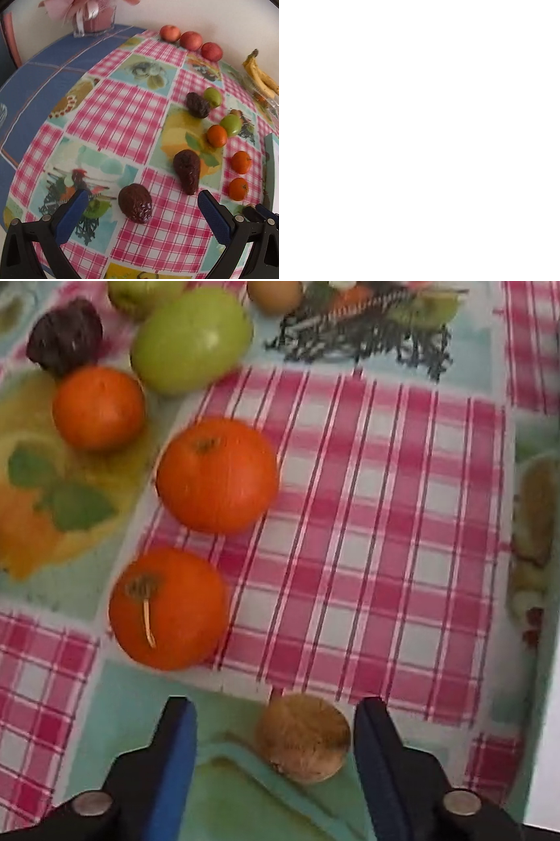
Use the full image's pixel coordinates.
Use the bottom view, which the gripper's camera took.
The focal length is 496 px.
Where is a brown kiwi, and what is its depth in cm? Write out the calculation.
Location: (302, 738)
Edge pixels: (262, 712), (345, 762)
Size in pixels = √((345 - 262)² + (762 - 712)²) = 97 px
Physical size ≈ 2.6 cm
Distance = focal length × physical size / size in pixels = 496 × 2.6 / 97 = 13.3 cm
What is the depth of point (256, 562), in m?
0.163
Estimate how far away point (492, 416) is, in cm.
17.0
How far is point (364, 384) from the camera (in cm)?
18.2
